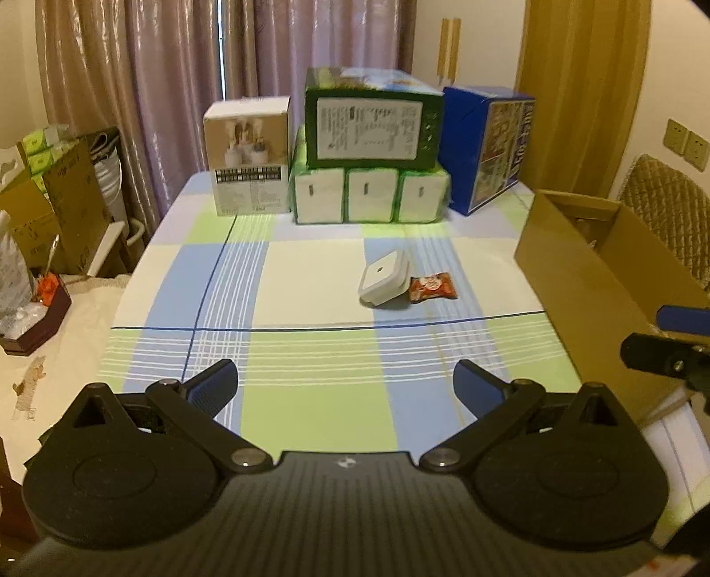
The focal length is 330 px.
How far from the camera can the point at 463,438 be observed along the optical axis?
6.6cm

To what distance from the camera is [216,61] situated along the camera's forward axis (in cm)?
108.7

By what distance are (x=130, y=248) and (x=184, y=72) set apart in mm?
831

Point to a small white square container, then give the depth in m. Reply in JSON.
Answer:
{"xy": [382, 284], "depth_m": 0.384}

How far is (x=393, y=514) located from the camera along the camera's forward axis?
0.148 ft

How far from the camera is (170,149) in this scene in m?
1.32

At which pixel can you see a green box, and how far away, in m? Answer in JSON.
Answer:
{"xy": [373, 124], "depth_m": 0.441}

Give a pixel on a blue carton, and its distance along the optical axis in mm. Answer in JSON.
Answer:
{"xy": [488, 146], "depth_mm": 509}

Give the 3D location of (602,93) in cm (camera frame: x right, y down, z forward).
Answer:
(71.4, -52.4, 60.3)

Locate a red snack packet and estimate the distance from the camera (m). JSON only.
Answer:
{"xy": [432, 288], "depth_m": 0.420}

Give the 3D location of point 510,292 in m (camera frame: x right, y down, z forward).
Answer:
(0.238, 0.016, 0.441)

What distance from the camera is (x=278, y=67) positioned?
1.18m

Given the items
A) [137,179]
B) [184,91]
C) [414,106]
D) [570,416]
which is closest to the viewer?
[570,416]

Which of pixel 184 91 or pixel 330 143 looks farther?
pixel 184 91

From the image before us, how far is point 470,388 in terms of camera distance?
0.382 feet

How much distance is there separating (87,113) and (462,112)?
66.87 inches

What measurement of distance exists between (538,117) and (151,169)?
1.61m

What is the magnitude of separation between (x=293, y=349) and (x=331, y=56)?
1298 millimetres

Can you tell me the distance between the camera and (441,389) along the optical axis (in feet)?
1.08

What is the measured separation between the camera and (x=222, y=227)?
0.53 m

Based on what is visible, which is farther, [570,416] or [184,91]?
[184,91]
